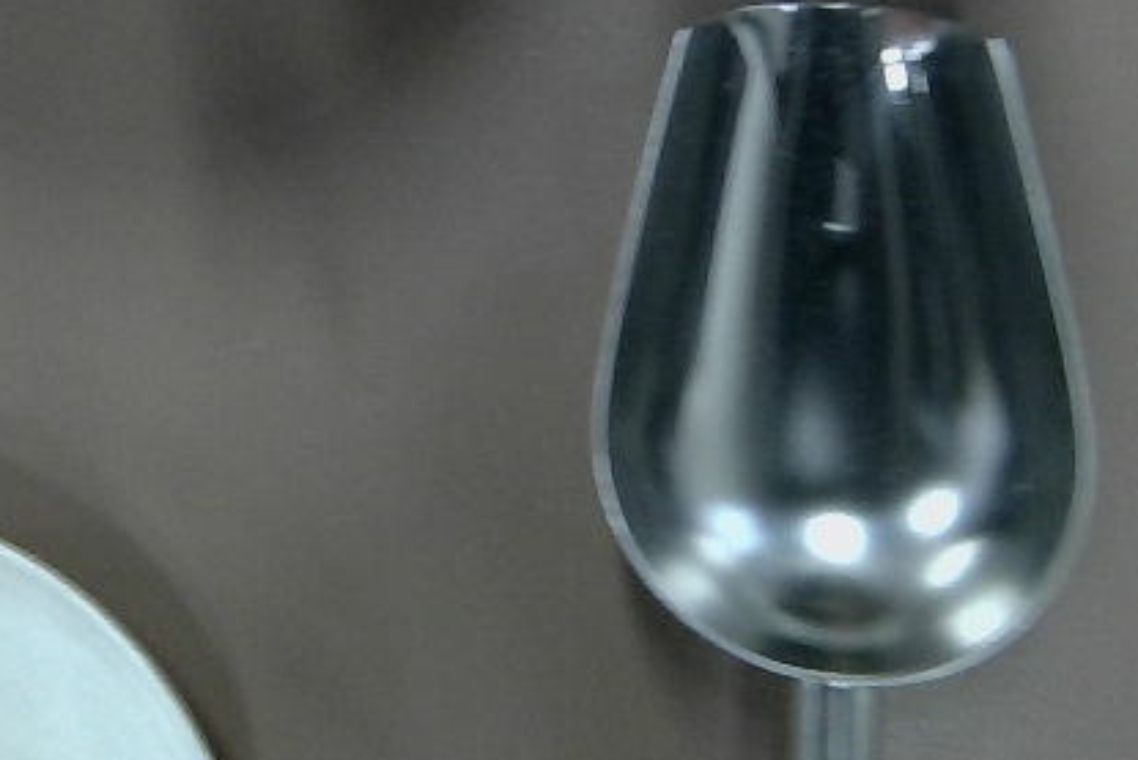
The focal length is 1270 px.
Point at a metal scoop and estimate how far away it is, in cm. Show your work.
Position in the image: (843, 360)
Edges: (596, 467), (1092, 467)
Size in the image = 1092 - 596 = 496 px
Real size ≈ 10.0 cm
Depth = focal length × real size / size in the image = 1270 × 10.0 / 496 = 25.6 cm
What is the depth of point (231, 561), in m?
0.316
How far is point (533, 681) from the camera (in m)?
0.305
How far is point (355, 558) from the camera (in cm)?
31.1
